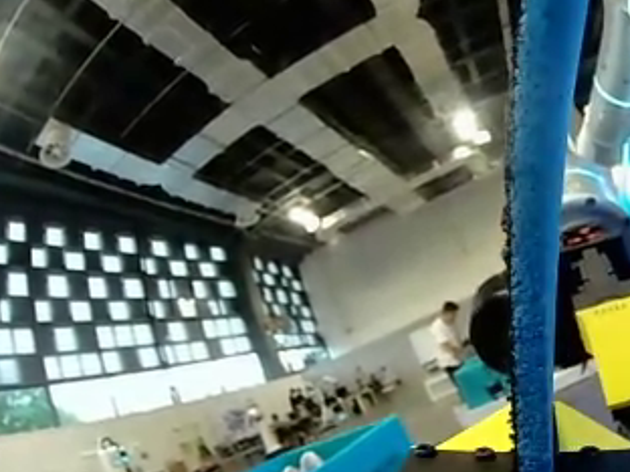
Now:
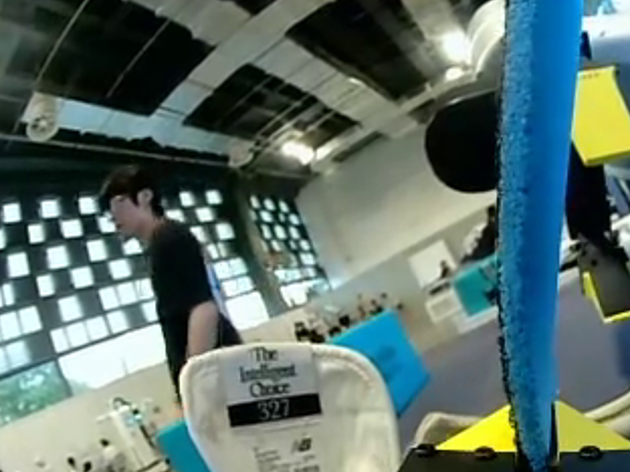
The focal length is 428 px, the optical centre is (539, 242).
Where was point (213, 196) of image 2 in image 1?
[217, 253]
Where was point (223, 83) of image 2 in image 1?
[234, 142]
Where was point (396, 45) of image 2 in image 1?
[406, 120]
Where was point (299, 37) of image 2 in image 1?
[312, 104]
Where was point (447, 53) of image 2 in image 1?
[456, 131]
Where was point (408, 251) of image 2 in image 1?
[410, 327]
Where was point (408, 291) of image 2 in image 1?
[408, 367]
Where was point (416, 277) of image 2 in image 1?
[416, 354]
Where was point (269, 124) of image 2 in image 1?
[277, 188]
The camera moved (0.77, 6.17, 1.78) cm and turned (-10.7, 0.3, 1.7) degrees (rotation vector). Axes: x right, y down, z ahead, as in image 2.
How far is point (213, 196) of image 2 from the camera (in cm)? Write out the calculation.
In image 1: (217, 253)
Lens distortion: too large to triangulate
Estimated depth: about 642.2 cm
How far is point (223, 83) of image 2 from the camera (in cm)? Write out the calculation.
In image 1: (234, 142)
Lens distortion: too large to triangulate
Estimated depth: about 486.3 cm
